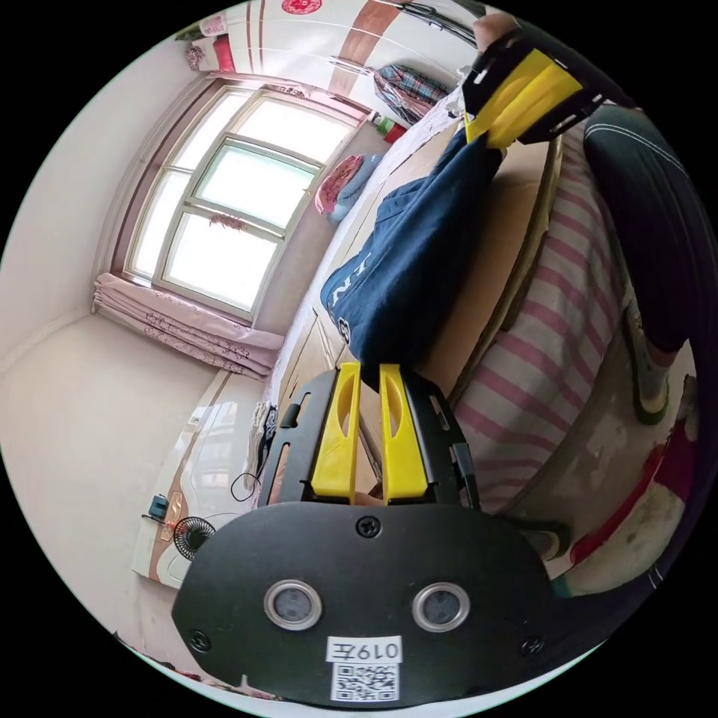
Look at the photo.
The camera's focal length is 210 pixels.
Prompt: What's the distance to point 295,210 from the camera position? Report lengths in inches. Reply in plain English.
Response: Point 295,210 is at a depth of 104.7 inches.

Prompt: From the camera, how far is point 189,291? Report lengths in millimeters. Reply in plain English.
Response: The camera sees point 189,291 at a depth of 2581 millimeters.

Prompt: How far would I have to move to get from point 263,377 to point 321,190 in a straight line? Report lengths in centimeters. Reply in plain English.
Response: The distance of point 263,377 from point 321,190 is about 279.1 centimeters.

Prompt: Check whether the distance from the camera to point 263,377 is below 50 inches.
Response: nope

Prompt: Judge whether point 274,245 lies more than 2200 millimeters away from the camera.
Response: yep

